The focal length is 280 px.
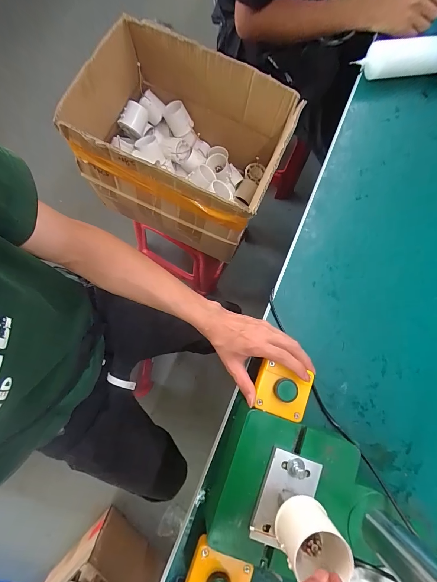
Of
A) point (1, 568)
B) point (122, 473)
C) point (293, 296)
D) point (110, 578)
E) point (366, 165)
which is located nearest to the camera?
point (293, 296)

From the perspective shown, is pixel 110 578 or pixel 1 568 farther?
pixel 1 568

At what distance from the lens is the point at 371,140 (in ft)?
1.614

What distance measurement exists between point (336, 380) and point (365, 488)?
0.135 meters

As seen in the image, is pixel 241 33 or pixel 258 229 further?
pixel 258 229

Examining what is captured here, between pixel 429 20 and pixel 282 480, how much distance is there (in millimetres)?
767

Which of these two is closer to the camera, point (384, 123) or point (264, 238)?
point (384, 123)

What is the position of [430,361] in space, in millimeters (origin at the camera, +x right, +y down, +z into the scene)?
(330, 110, 442)

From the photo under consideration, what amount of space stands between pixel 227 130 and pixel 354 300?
494mm

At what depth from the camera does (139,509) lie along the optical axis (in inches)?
37.62

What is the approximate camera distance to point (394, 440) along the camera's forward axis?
421 millimetres

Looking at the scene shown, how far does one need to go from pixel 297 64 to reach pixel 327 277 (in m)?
0.536

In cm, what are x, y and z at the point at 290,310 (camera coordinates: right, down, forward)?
(11.3, 3.0, 44.5)

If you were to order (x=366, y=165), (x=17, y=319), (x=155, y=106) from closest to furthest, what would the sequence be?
(x=17, y=319) < (x=366, y=165) < (x=155, y=106)

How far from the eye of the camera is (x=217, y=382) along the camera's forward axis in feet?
3.510

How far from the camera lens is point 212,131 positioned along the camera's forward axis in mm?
712

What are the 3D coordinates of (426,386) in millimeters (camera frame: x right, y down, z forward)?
(317, 147, 434)

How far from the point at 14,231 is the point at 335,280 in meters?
0.429

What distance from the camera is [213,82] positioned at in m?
0.577

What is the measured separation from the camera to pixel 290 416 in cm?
36.7

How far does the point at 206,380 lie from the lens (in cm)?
107.8

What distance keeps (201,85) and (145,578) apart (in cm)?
131.8

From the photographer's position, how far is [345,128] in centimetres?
49.3
